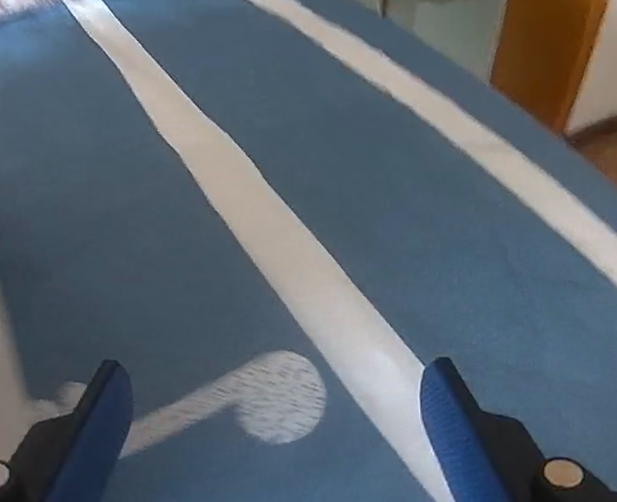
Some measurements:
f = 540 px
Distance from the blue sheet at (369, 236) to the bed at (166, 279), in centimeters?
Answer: Around 8.4 cm, point to point.
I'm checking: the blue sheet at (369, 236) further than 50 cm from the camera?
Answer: No.
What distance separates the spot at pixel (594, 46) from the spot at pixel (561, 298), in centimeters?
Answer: Best guess: 133.4 cm.
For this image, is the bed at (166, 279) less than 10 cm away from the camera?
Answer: No.
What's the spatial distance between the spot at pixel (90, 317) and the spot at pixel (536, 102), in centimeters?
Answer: Around 148.7 cm, point to point.
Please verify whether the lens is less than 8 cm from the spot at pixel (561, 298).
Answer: No.
